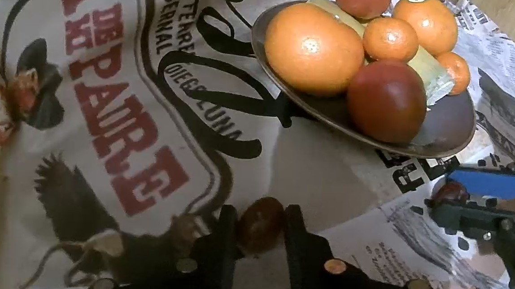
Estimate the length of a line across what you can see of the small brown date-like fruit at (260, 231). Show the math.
Real span ~ 2.5 cm
Opposite edges: (260, 198), (260, 253)
Span in pixels = 253 - 198 = 55 px
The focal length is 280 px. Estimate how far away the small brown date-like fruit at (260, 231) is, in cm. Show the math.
Depth = focal length * real span / span in pixels = 280 * 2.5 / 55 = 12.7 cm
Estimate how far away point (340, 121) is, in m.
0.146
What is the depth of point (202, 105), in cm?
16.2
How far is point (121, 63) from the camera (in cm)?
16.3
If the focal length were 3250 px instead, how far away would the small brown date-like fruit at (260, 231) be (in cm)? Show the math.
Depth = focal length * real span / span in pixels = 3250 * 2.5 / 55 = 147.7 cm
